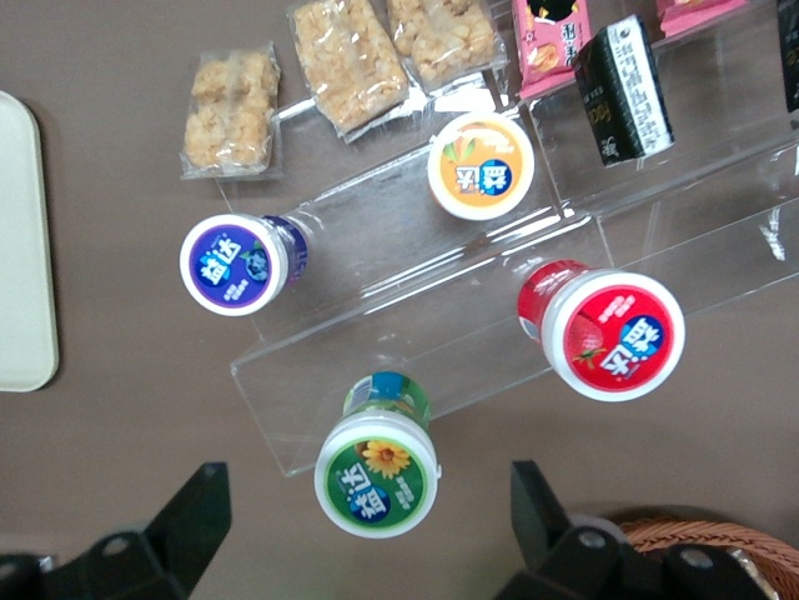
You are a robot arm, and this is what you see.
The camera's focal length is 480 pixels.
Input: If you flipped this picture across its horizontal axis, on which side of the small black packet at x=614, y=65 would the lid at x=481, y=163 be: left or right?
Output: Left
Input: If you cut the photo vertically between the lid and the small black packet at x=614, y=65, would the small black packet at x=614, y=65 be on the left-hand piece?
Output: No
